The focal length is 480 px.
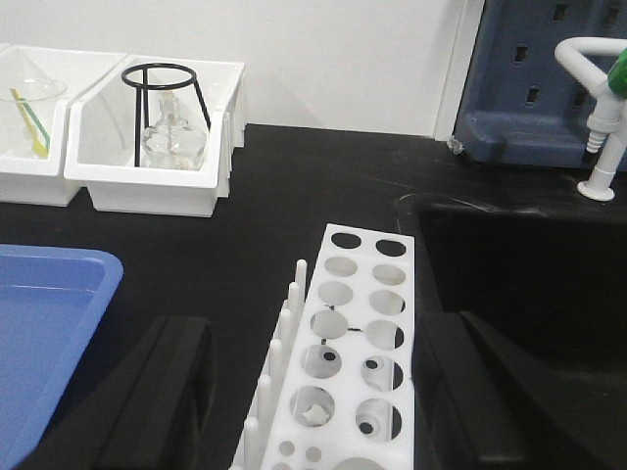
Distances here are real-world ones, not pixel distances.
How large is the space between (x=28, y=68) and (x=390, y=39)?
1.607 feet

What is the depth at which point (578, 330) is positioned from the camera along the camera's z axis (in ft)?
2.260

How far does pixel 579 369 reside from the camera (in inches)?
28.52

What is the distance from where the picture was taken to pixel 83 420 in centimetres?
8.0

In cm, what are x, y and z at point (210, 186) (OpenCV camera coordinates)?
(-10.4, -3.5, 49.0)

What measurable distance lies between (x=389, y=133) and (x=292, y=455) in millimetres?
606

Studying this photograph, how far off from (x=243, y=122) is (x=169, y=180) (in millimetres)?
226

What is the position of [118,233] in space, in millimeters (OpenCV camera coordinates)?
(-203, 13, 508)

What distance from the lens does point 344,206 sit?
22.81 inches

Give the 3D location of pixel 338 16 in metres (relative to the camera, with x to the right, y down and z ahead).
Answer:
(0.035, -0.284, 0.671)

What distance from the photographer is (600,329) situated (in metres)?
0.685

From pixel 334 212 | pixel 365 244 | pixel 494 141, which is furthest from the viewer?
pixel 494 141

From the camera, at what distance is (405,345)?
0.280 meters

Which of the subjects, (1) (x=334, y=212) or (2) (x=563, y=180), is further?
(2) (x=563, y=180)

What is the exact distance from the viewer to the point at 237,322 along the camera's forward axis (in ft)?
1.360

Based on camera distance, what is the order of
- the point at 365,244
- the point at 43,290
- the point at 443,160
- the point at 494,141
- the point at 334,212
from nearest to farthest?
the point at 365,244 < the point at 43,290 < the point at 334,212 < the point at 494,141 < the point at 443,160

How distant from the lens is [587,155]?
1.615 ft

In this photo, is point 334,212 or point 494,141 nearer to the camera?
point 334,212

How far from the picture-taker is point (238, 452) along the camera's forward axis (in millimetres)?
294

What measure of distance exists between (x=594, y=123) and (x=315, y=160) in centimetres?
34.4

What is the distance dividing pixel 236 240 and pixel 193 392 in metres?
0.420

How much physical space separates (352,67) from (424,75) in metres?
0.107

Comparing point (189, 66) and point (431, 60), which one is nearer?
point (189, 66)
